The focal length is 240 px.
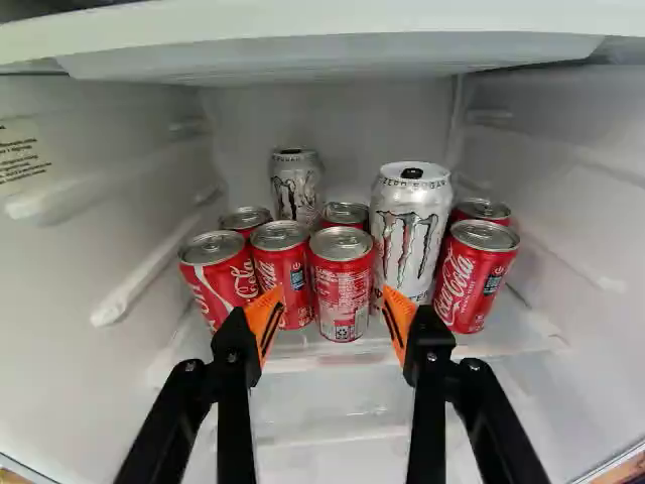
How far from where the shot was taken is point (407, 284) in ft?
0.763

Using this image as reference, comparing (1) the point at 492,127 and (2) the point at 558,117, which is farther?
(1) the point at 492,127

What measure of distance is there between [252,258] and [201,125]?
0.802 ft

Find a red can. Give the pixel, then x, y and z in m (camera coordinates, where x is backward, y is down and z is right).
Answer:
(342,285), at (-0.192, 0.025, 0.007)

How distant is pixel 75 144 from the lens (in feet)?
0.507

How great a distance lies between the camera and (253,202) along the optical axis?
420mm

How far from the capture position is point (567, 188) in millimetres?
216

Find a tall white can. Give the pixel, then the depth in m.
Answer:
(410, 233), 0.206 m

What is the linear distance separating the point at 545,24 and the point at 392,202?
124 mm

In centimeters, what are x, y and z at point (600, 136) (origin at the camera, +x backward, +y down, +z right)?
(-18.4, -9.4, 21.1)

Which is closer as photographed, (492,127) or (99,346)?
(99,346)

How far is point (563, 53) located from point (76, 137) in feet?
1.002

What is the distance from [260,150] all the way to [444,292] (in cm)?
33.6

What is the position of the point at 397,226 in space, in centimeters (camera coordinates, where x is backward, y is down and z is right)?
(-20.7, -2.4, 5.5)

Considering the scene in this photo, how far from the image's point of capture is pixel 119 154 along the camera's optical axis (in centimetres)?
19.2

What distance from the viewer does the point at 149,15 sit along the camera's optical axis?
94 mm

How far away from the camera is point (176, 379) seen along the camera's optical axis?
0.110 meters

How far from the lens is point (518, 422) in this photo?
9.2 centimetres

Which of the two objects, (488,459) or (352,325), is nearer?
(488,459)
